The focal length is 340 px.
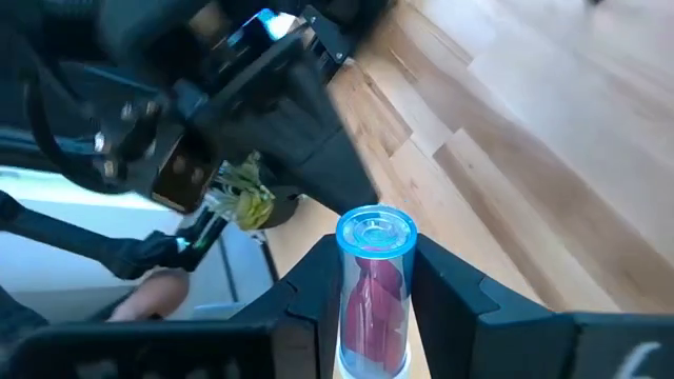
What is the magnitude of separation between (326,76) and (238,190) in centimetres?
22.0

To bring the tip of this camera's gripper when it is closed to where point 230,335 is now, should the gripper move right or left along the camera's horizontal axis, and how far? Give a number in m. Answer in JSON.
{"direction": "left", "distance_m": 0.022}

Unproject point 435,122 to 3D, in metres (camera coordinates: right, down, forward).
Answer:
(0.102, -0.075, 0.382)

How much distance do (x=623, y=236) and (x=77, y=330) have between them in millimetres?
324

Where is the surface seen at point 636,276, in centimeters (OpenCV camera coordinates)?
(21.3, 6.3, 24.6)

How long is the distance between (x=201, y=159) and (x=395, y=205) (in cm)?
26.9

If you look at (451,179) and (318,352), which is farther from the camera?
(451,179)

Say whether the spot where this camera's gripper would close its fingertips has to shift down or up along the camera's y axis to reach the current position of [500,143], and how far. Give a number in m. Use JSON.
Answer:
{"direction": "up", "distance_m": 0.063}

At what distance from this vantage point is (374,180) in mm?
436

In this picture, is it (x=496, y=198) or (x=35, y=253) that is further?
(x=35, y=253)

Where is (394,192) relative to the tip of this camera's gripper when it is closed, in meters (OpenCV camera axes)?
(0.049, -0.015, 0.300)

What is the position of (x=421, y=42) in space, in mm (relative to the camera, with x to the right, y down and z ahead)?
(93, -177, 409)

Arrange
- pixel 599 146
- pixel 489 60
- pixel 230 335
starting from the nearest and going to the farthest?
pixel 230 335 < pixel 599 146 < pixel 489 60

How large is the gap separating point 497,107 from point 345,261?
0.995 feet

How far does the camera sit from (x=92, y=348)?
1.38 inches

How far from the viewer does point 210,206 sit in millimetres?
566

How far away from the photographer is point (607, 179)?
266mm

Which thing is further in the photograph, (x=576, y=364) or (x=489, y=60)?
(x=489, y=60)

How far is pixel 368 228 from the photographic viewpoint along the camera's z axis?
9.8 cm

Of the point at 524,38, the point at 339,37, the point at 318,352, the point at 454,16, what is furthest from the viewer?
the point at 339,37

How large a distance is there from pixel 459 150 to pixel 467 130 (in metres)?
0.022

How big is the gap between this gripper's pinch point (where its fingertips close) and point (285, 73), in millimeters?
88

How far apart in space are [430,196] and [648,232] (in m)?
0.183

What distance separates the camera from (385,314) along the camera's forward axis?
0.095 m

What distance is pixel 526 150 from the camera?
1.020 feet

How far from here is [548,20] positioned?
12.26 inches

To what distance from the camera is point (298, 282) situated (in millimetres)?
72
